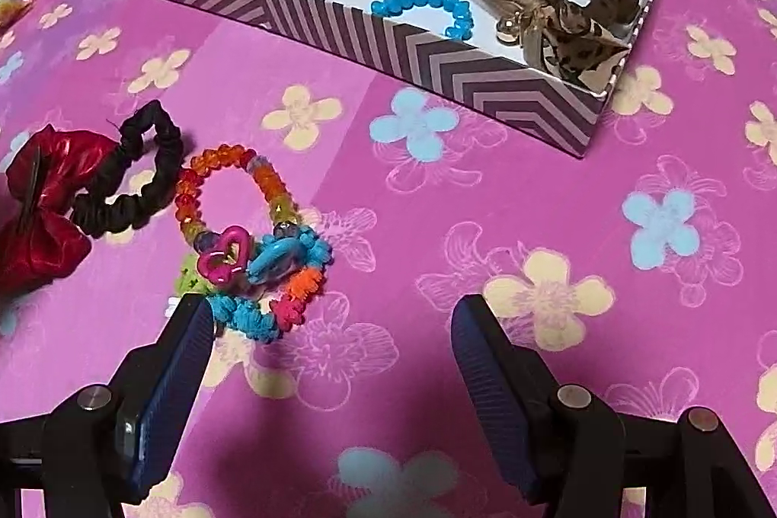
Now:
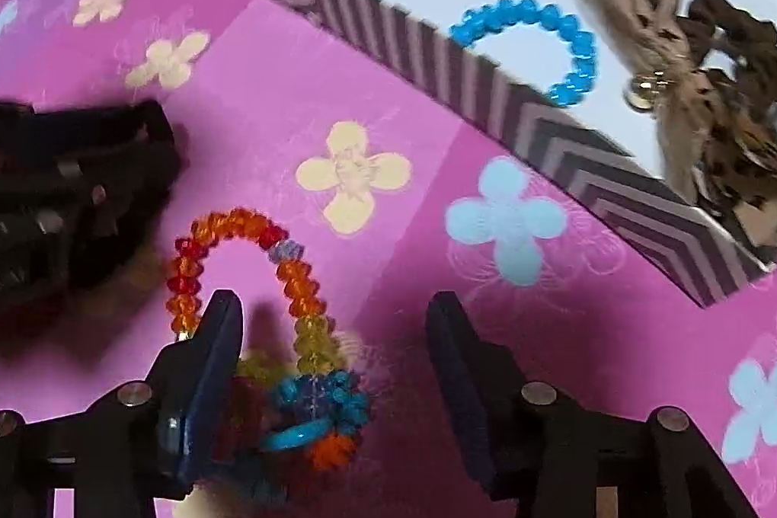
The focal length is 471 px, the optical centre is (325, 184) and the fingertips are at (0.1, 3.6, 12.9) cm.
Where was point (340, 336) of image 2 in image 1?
[302, 212]
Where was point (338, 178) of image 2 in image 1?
[292, 119]
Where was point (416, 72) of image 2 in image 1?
[340, 46]
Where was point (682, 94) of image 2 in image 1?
[534, 22]
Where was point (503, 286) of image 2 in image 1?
[415, 163]
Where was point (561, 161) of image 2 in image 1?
[440, 71]
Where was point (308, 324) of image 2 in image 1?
[279, 203]
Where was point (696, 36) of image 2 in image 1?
out of view
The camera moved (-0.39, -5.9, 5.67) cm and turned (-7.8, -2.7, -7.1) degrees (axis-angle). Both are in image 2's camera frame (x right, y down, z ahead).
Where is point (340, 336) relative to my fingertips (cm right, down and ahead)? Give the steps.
Same point in image 1: (302, 212)
Lens distortion: small
Without the rotation = (302, 212) rotated by (7.8, 2.7, 7.1) degrees = (325, 146)
Parallax in y = 146 − 336 = -190 px
Pixels from centre = 146 − 184 = -38 px
Depth = (focal length × move down − pixels from centre × move ahead) ÷ parallax = (471 × (-5.9) − (-38) × 5.67) ÷ (-190) = (-2778.9 − (-215.46)) ÷ (-190) = -2563.44 ÷ (-190) = 13.5 cm
Right of the camera ≈ 0.5 cm
Down from the camera ≈ 4.5 cm
From the fingertips = (right, down, depth) − fingertips = (0.5, 4.5, 13.5) − (0.1, 3.6, 12.9) = (0.4, 0.9, 0.6) cm
Is that point where the fingertips would close? yes
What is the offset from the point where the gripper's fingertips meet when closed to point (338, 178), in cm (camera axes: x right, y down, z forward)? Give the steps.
Same point in image 1: (292, 119)
Lens distortion: small
Without the rotation = (292, 119) rotated by (7.8, 2.7, 7.1) degrees = (326, 50)
Parallax in y = 50 − 178 = -128 px
Pixels from centre = 50 − 184 = -134 px
Depth = (focal length × move down − pixels from centre × move ahead) ÷ parallax = (471 × (-5.9) − (-134) × 5.67) ÷ (-128) = (-2778.9 − (-759.78)) ÷ (-128) = -2019.12 ÷ (-128) = 15.8 cm
Right of the camera = (x − centre x) × depth ÷ focal length = (338 − 325) × 15.8 ÷ 471 = 0.4 cm
Down from the camera = (y − centre y) × depth ÷ focal length = (178 − 184) × 15.8 ÷ 471 = -0.2 cm
From the fingertips = (right, down, depth) − fingertips = (0.4, -0.2, 15.8) − (0.1, 3.6, 12.9) = (0.3, -3.8, 2.9) cm
Is that point where the fingertips would close? no
